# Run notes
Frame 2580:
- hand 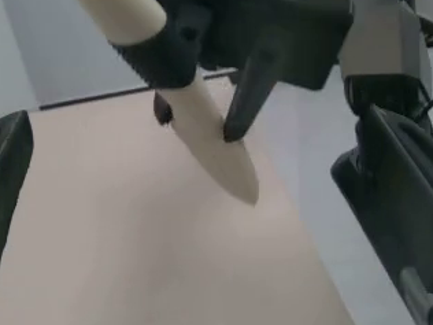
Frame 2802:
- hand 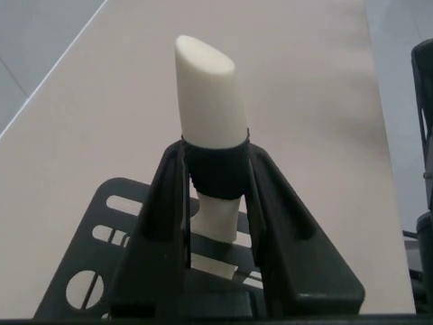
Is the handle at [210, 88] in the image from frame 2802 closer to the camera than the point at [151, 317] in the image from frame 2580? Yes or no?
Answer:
Yes
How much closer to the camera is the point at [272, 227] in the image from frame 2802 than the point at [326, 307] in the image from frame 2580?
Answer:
387 mm
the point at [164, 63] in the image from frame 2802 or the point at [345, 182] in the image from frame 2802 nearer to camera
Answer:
The point at [345, 182] in the image from frame 2802
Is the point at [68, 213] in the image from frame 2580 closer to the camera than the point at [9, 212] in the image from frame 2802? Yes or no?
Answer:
No
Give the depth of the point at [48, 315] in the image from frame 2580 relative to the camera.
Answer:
473 mm
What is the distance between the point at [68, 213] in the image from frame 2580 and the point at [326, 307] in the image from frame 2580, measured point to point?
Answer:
366 mm
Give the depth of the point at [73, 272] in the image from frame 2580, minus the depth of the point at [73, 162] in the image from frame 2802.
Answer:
97 mm
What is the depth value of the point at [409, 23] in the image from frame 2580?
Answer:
465 mm
